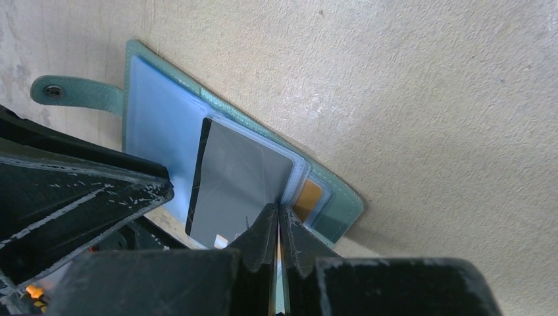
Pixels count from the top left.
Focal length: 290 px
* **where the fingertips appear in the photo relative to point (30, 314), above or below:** above
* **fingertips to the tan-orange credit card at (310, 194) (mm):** 20
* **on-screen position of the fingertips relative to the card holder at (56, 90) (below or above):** below
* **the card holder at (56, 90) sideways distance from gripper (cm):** left: 14.1
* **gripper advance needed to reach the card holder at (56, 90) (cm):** 7.2
